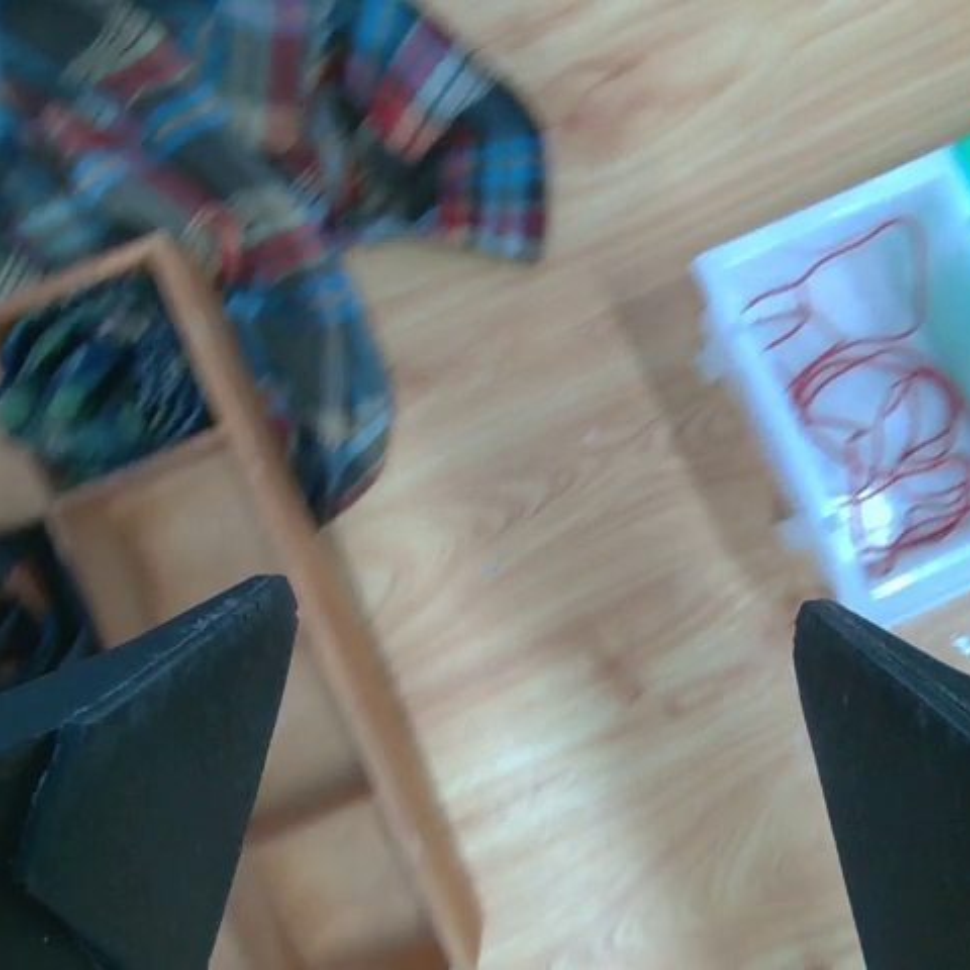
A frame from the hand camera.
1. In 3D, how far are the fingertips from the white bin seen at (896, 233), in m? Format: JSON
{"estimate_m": 0.327}
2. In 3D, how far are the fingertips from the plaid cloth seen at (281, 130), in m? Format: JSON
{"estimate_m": 0.363}
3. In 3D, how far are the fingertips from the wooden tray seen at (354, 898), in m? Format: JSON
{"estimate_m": 0.329}
